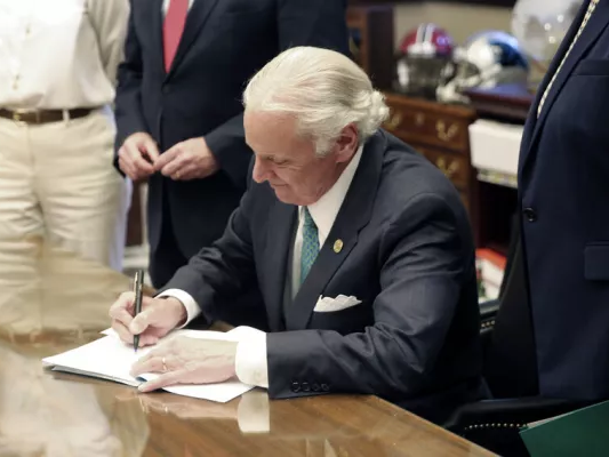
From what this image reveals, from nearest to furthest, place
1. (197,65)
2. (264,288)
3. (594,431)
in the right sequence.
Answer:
(594,431) → (264,288) → (197,65)

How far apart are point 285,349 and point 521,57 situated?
2.72 meters

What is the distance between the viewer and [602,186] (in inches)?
75.2

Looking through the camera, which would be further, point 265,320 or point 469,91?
point 469,91

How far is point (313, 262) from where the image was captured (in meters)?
2.12

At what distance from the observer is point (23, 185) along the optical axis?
3.17m

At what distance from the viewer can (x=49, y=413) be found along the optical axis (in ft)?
6.03

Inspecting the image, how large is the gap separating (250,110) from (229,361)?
1.48 ft

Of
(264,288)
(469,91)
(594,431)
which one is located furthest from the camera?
(469,91)

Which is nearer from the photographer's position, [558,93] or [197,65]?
[558,93]

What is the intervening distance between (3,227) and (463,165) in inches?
74.1

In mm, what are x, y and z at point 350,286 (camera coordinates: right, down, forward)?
(83, 105, 2058)

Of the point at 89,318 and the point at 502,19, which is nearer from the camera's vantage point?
the point at 89,318

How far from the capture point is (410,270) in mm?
1971

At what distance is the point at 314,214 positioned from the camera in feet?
7.00

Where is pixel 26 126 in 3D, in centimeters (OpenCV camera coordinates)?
(-77, -28, 315)

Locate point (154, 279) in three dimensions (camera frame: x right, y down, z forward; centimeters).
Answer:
(-40, 14, 302)

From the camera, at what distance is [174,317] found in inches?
85.5

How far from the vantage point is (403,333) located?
74.6 inches

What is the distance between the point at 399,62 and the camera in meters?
4.68

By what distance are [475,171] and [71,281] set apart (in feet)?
7.05

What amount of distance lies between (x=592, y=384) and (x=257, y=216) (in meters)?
0.75

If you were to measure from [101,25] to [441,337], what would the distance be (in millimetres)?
1639
